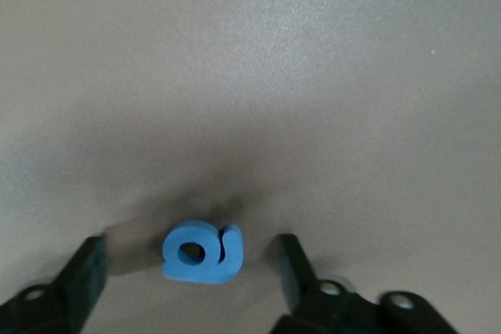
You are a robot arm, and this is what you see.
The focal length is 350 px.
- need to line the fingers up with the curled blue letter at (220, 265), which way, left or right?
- right
